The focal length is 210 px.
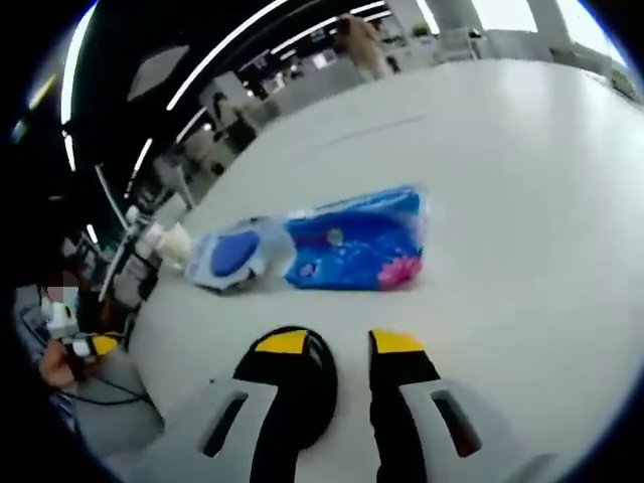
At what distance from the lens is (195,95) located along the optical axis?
2818 mm

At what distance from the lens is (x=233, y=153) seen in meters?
3.65

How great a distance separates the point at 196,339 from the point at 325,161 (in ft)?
1.14

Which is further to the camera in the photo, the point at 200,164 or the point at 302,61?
the point at 200,164

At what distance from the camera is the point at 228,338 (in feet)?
0.66

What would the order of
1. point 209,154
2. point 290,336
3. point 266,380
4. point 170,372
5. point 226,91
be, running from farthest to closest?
point 209,154 → point 226,91 → point 170,372 → point 290,336 → point 266,380

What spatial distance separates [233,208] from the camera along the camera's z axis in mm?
433

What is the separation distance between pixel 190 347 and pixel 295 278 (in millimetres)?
195

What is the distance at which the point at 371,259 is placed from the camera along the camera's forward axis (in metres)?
0.17

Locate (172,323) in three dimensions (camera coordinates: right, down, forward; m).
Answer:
(-0.276, 0.151, 0.278)

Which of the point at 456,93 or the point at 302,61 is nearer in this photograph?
the point at 456,93

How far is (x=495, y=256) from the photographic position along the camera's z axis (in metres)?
0.13

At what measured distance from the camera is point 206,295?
27.5cm

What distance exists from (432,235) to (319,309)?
4.53 inches

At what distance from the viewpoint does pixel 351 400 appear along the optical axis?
0.11 m

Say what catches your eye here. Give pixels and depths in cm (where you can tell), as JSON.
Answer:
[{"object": "desk", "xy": [523, 201]}, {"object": "blue packet", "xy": [354, 252], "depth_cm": 18.3}]

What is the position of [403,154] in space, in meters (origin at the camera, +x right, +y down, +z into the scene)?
(0.099, -0.113, 0.265)

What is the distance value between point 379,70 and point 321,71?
5.431 ft
